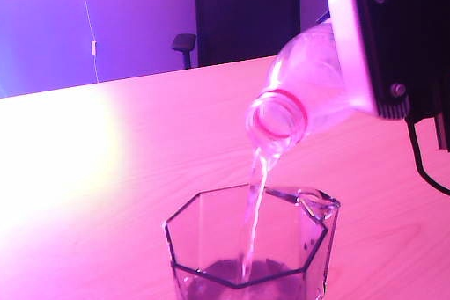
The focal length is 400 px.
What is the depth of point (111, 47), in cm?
175.6
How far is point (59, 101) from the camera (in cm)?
61.6
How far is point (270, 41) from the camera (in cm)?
177.1
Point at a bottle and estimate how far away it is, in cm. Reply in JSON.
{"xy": [303, 100], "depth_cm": 21.9}
